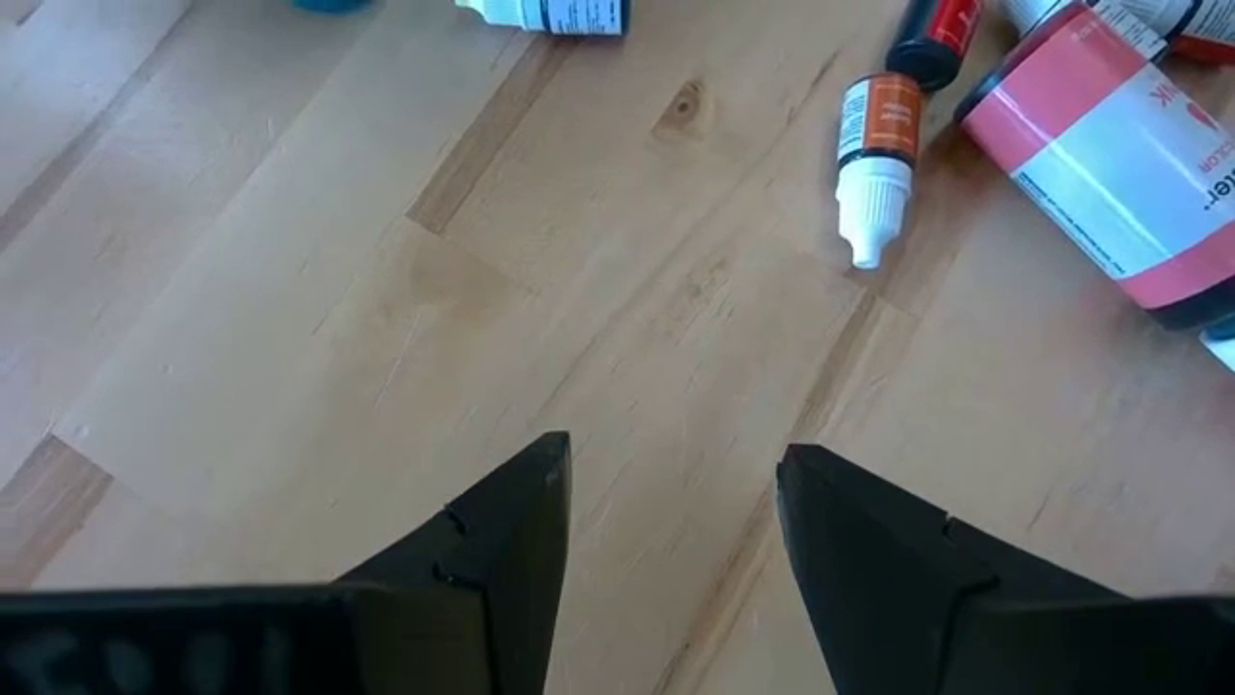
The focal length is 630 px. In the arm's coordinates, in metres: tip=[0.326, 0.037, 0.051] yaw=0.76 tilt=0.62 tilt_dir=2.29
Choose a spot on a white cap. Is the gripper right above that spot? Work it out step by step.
White cap: pixel (877, 176)
Going straight down, the gripper lands at: (659, 482)
Gap right in the picture: about 0.053 m
Gap up in the picture: about 0.071 m
Picture right, in the arm's axes = (cos(yaw), sin(yaw)) = (cos(0.76), sin(0.76)) = (0.725, 0.689)
Picture up, in the arm's axes = (-sin(yaw), cos(yaw)) = (-0.689, 0.725)
Move = gap right * picture right + gap up * picture up = 0.053 * (0.725, 0.689) + 0.071 * (-0.689, 0.725) = (-0.010, 0.088) m
Target = tip + move = (0.326, 0.037) + (-0.010, 0.088) = (0.316, 0.125) m
Length of the move = sqrt((-0.010)^2 + 0.088^2) = 0.089 m
Lined up (within 0.02 m)? 0.089 >= 0.02, so no
